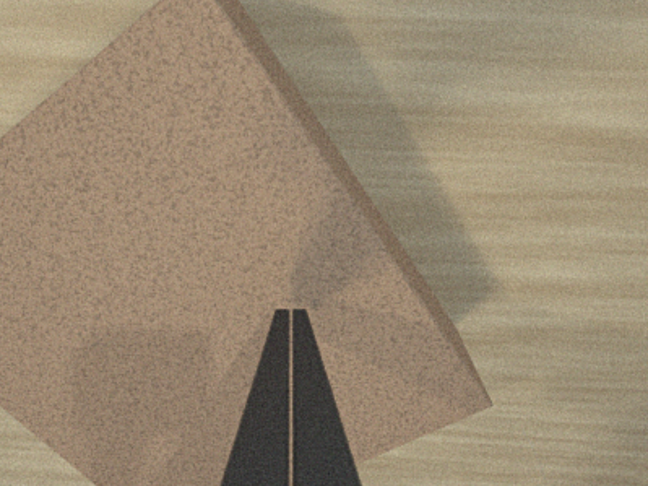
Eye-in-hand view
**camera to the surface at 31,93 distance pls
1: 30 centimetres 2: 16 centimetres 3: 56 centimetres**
2: 16 centimetres

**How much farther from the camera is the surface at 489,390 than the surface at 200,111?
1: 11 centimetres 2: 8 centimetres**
1: 11 centimetres

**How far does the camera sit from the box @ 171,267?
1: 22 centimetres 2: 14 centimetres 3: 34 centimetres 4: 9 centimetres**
2: 14 centimetres

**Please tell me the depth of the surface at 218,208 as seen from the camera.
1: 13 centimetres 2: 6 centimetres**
1: 13 centimetres

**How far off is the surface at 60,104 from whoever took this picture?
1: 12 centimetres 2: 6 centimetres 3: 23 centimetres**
1: 12 centimetres

